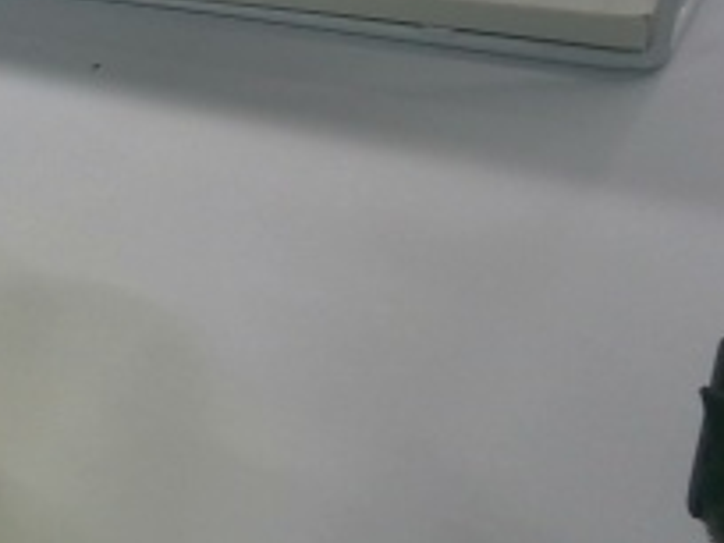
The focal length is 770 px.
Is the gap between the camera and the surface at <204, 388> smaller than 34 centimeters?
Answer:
yes
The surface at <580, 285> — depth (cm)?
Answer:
approximately 17.2 centimeters
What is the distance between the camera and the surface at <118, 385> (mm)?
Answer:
approximately 173 millimeters
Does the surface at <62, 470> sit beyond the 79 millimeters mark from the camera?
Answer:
yes
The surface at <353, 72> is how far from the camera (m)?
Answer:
approximately 0.232 meters
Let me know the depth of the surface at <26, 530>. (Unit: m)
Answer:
approximately 0.152 meters
